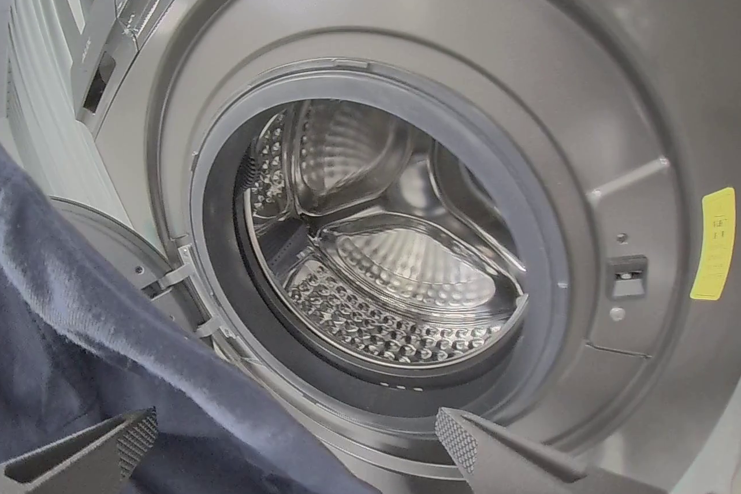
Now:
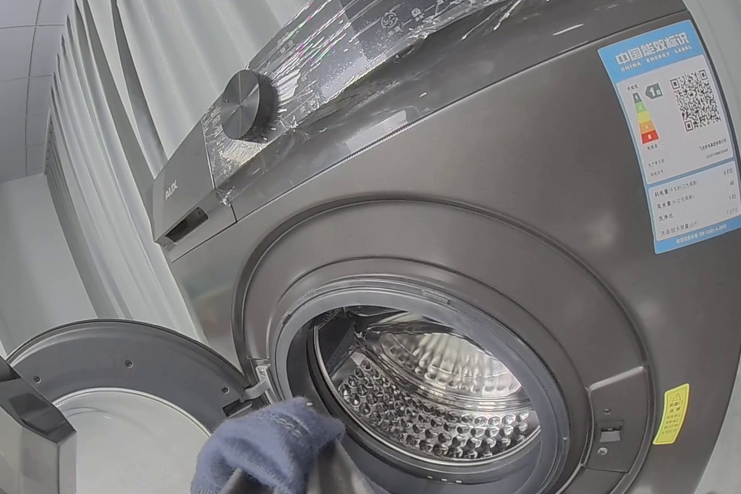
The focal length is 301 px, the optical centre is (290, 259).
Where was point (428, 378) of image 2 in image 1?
[390, 288]
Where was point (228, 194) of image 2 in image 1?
[131, 22]
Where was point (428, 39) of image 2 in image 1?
out of view
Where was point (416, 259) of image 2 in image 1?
[329, 26]
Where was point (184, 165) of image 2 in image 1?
[97, 17]
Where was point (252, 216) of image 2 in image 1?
[153, 38]
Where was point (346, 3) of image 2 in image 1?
out of view
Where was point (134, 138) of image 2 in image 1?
hidden
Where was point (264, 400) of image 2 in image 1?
[190, 289]
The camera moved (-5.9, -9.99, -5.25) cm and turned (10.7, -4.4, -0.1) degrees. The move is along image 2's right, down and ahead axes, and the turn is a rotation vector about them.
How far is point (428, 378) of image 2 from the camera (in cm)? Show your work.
Match in image 1: (390, 288)
Lens distortion: too large to triangulate
Depth by eye ≈ 53.6 cm
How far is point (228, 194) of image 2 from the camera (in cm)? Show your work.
Match in image 1: (131, 22)
Lens distortion: too large to triangulate
Depth by eye ≈ 29.8 cm
